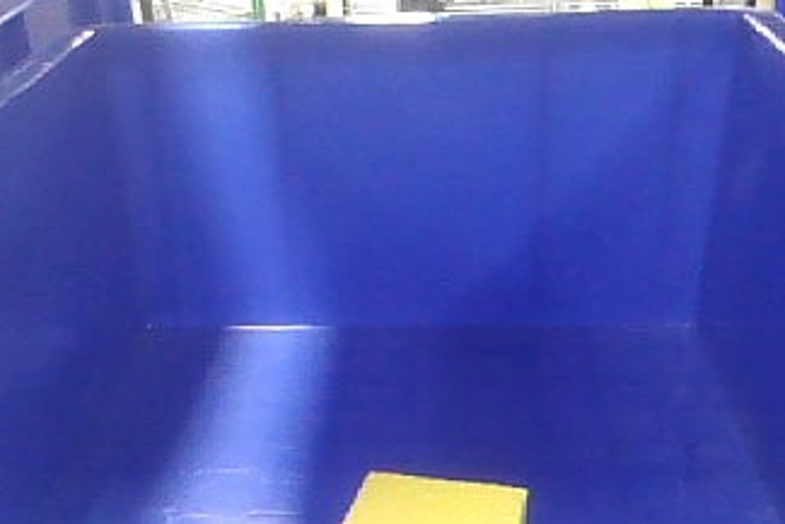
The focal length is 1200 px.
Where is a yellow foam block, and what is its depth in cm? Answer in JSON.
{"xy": [397, 508], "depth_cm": 37.9}
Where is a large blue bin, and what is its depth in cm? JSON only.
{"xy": [199, 278], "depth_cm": 66.0}
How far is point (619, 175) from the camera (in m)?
0.62
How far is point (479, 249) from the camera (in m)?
0.64
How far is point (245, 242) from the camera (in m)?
0.65
